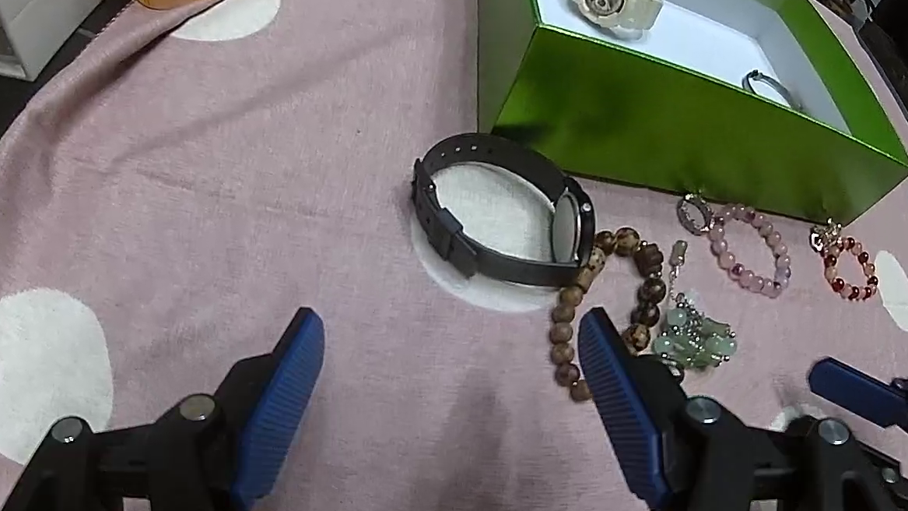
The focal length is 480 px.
To land on the black watch seen at <572, 229>, should the green box seen at <619, 113> move up or down on screen?
down
Would you say the black watch seen at <572, 229> is narrower than 3 cm?
no
To be centred horizontally in the shot, must the green box seen at <619, 113> move to the right or to the left?
left
